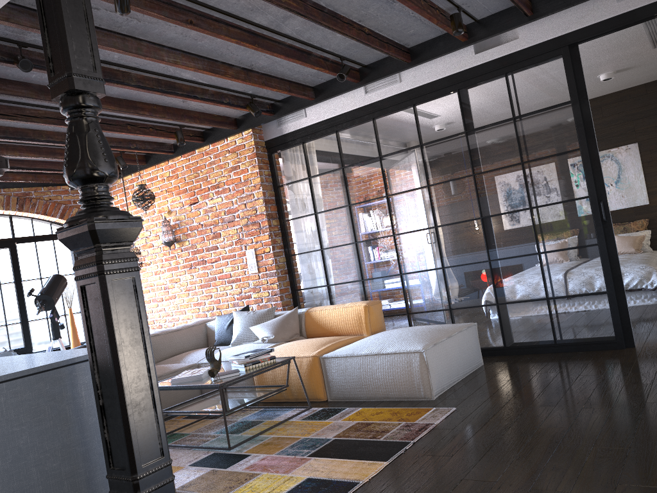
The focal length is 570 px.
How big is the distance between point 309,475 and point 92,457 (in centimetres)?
115

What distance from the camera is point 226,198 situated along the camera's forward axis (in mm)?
6269

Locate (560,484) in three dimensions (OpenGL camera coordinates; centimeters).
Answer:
(91, -92, -224)

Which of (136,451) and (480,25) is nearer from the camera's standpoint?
(136,451)

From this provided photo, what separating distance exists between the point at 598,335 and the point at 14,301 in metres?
43.1

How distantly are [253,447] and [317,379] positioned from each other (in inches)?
38.6

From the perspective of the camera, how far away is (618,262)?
4338mm

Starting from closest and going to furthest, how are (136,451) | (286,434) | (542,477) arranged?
(136,451) → (542,477) → (286,434)

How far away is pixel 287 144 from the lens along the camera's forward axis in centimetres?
598

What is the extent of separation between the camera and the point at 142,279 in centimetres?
719

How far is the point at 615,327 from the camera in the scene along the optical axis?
4.34 meters

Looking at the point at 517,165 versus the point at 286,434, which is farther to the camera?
the point at 517,165

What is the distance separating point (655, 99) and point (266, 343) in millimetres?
6327

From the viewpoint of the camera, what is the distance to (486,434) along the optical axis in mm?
2967

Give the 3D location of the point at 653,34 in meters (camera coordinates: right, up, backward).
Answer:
(3.28, 2.17, -5.74)

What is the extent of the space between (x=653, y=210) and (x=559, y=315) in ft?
14.1

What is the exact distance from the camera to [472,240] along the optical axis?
494 centimetres

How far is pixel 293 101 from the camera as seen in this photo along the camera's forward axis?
5598 millimetres

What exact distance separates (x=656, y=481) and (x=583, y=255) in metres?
2.57

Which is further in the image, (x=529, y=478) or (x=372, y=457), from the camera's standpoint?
(x=372, y=457)

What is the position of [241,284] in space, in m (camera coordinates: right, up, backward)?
(-0.95, -0.38, -6.23)

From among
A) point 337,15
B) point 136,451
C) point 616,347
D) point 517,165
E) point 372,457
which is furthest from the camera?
point 517,165

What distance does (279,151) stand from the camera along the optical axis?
6060 millimetres
